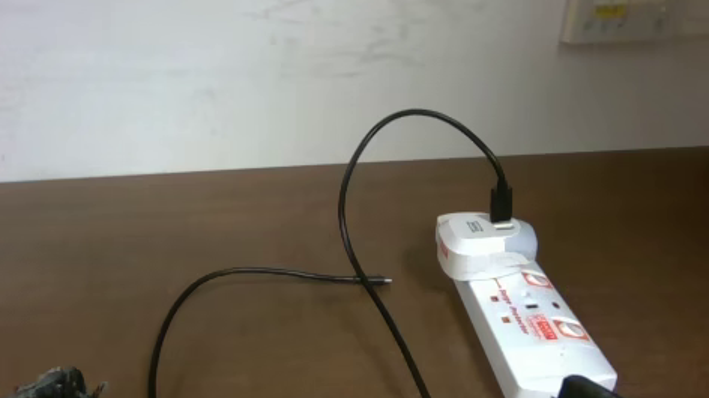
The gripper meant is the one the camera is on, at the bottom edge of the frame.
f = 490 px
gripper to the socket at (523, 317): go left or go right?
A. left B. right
B. right
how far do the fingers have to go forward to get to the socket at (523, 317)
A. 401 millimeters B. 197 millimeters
B. 197 millimeters
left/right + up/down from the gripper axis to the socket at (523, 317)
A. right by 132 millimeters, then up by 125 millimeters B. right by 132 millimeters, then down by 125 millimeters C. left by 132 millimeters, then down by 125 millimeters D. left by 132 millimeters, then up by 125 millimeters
B. right by 132 millimeters, then down by 125 millimeters
